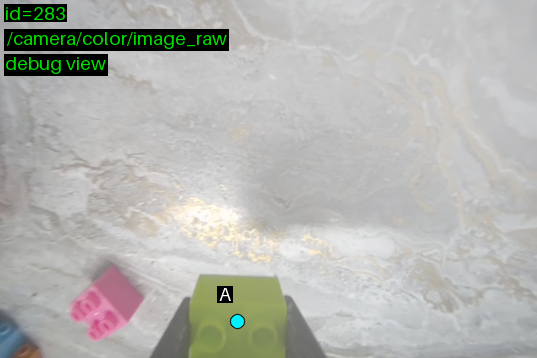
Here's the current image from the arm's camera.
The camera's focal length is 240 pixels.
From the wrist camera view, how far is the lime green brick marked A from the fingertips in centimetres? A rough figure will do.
Around 2 cm
